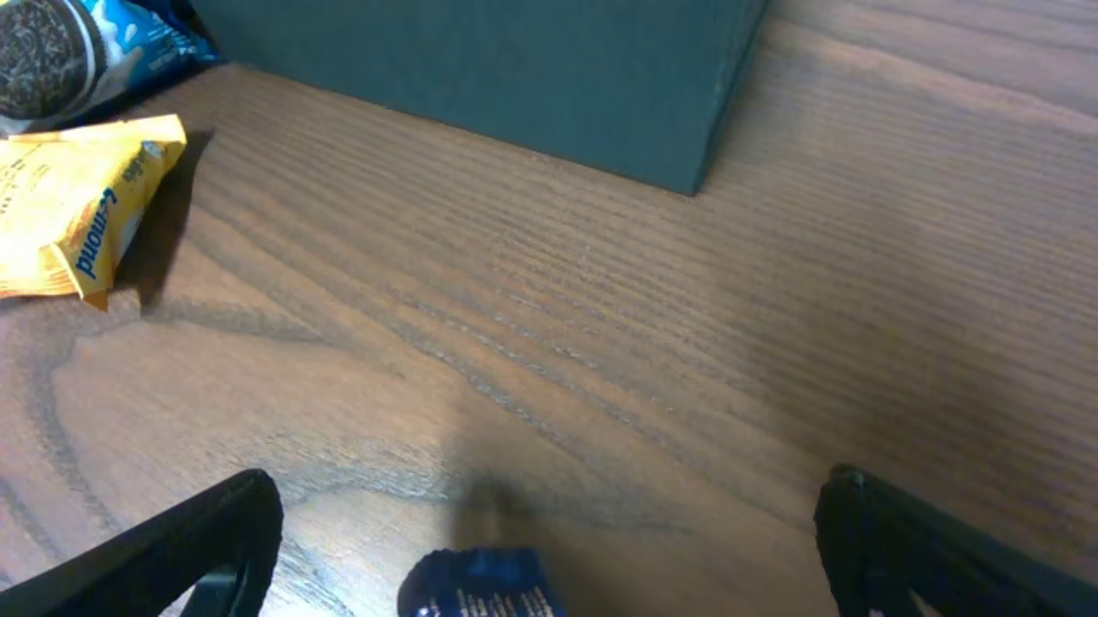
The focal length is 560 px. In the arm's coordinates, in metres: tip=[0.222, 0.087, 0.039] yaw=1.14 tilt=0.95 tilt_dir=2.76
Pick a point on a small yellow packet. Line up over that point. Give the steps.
Small yellow packet: pixel (81, 173)
Where the gripper would land: (557, 545)
Offset right in the picture ≈ -0.150 m
Offset up in the picture ≈ 0.106 m
Picture right, in the arm's axes = (cos(yaw), sin(yaw)) = (cos(1.14), sin(1.14)) = (0.418, 0.909)
Picture up, in the arm's axes = (-sin(yaw), cos(yaw)) = (-0.909, 0.418)
Move = offset right × picture right + offset up × picture up = -0.150 × (0.418, 0.909) + 0.106 × (-0.909, 0.418) = (-0.159, -0.092) m
Goal = tip + move = (0.222, 0.087) + (-0.159, -0.092) = (0.063, -0.005) m
Distance to move = √((-0.159)² + (-0.092)²) = 0.184 m
Lined up already (within 0.02 m)? 0.184 ≥ 0.02, so no
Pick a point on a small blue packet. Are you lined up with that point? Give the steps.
Small blue packet: pixel (482, 581)
Where the gripper would land: (557, 545)
Offset right in the picture ≈ -0.015 m
Offset up in the picture ≈ -0.009 m
Picture right, in the arm's axes = (cos(yaw), sin(yaw)) = (cos(1.14), sin(1.14)) = (0.418, 0.909)
Picture up, in the arm's axes = (-sin(yaw), cos(yaw)) = (-0.909, 0.418)
Move = offset right × picture right + offset up × picture up = -0.015 × (0.418, 0.909) + (-0.009) × (-0.909, 0.418) = (0.002, -0.017) m
Goal = tip + move = (0.222, 0.087) + (0.002, -0.017) = (0.224, 0.070) m
Distance to move = √(0.002² + (-0.017)²) = 0.017 m
Lined up (within 0.02 m)? 0.017 < 0.02, so yes
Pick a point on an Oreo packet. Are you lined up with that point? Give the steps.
Oreo packet: pixel (90, 50)
Where the gripper would land: (557, 545)
Offset right in the picture ≈ -0.168 m
Offset up in the picture ≈ 0.163 m
Picture right, in the arm's axes = (cos(yaw), sin(yaw)) = (cos(1.14), sin(1.14)) = (0.418, 0.909)
Picture up, in the arm's axes = (-sin(yaw), cos(yaw)) = (-0.909, 0.418)
Move = offset right × picture right + offset up × picture up = -0.168 × (0.418, 0.909) + 0.163 × (-0.909, 0.418) = (-0.218, -0.085) m
Goal = tip + move = (0.222, 0.087) + (-0.218, -0.085) = (0.004, 0.002) m
Distance to move = √((-0.218)² + (-0.085)²) = 0.234 m
Lined up (within 0.02 m)? 0.234 ≥ 0.02, so no
